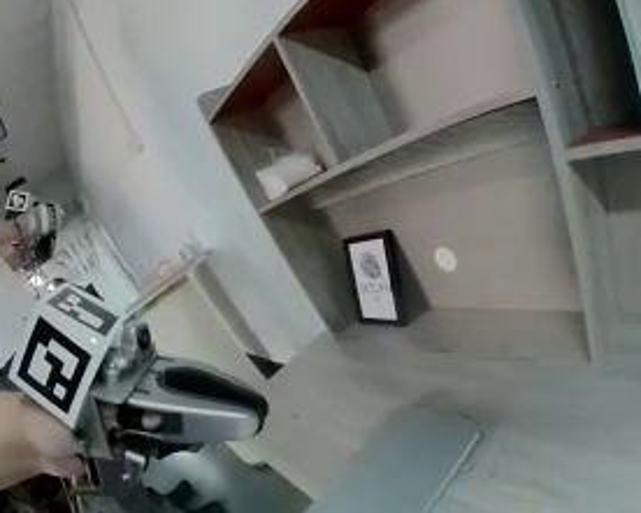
The z-distance from the camera to the surface at (412, 261) is 28.0 inches.
The z-distance from the camera to the surface at (574, 511) is 7.8 inches.
The z-distance from the camera to the surface at (217, 112) is 28.6 inches.
The z-distance from the camera to the surface at (149, 337) is 12.2 inches.
The z-distance from the camera to the surface at (526, 321) is 20.0 inches.
The z-distance from the camera to the surface at (363, 214) is 29.8 inches.
